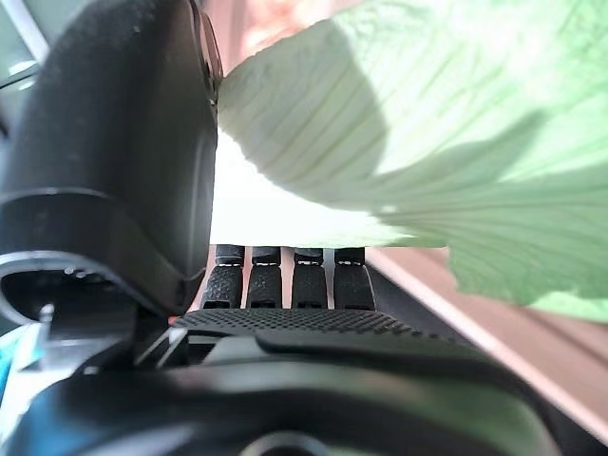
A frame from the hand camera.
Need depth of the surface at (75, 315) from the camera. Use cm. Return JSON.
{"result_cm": 4.4}
